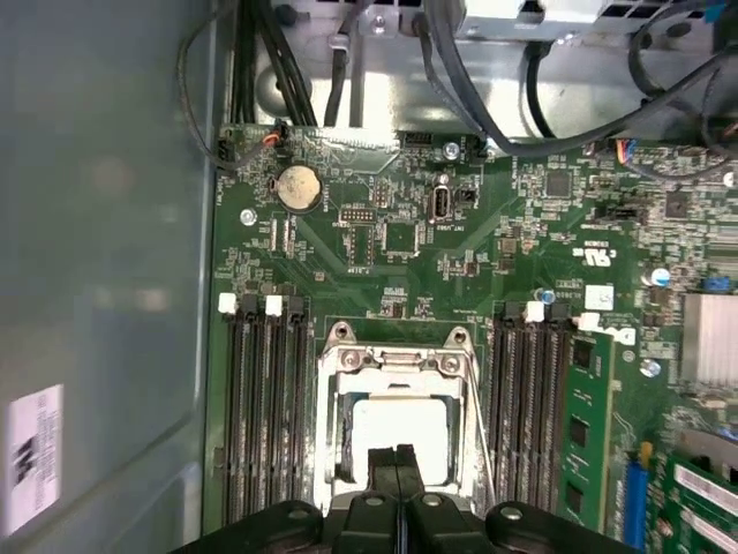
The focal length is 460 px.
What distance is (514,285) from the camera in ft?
0.71

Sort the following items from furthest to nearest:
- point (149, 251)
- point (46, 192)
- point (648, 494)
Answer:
point (648, 494) > point (149, 251) > point (46, 192)

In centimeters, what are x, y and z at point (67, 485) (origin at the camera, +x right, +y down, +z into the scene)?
(-7.8, 5.3, 11.8)

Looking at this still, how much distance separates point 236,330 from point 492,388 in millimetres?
122

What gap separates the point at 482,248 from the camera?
217mm

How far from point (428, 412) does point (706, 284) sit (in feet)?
0.47

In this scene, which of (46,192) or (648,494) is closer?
(46,192)

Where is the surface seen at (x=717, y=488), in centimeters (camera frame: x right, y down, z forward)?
(13.2, 7.8, 17.0)

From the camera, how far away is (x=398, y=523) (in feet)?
0.36

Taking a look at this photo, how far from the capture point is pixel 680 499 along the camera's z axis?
0.19 meters

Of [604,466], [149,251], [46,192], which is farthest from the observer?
[604,466]

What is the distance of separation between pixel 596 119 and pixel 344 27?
5.32 inches

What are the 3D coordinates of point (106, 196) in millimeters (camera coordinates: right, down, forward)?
(-74, -24, 130)

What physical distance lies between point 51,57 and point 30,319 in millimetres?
60

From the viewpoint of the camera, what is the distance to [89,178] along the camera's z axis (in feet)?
0.40

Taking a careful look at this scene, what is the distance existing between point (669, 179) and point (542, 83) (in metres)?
0.08

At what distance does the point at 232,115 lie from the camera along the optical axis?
22.6 cm

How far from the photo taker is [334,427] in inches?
8.28

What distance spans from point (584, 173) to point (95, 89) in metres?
0.20

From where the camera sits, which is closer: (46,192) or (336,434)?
(46,192)

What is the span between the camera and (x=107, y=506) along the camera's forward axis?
0.14 metres

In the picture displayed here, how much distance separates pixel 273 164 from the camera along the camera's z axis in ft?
0.71
